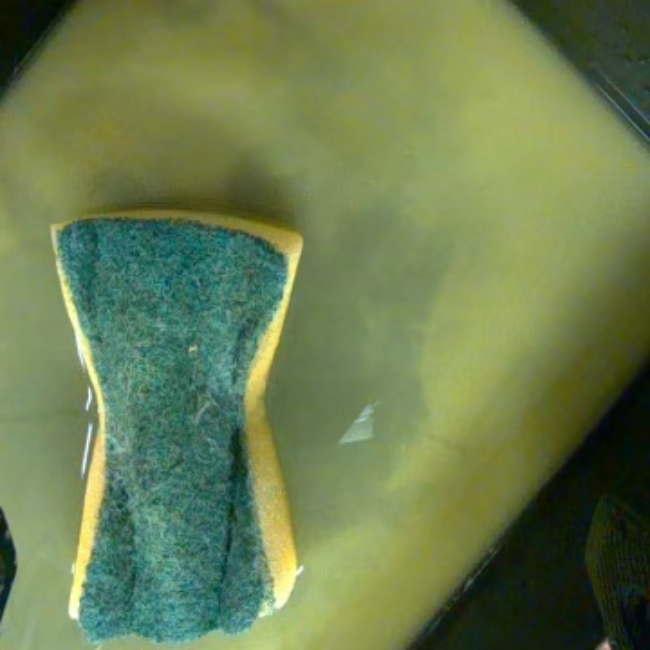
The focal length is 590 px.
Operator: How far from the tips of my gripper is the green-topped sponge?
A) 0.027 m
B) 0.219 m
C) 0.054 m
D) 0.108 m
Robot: C)
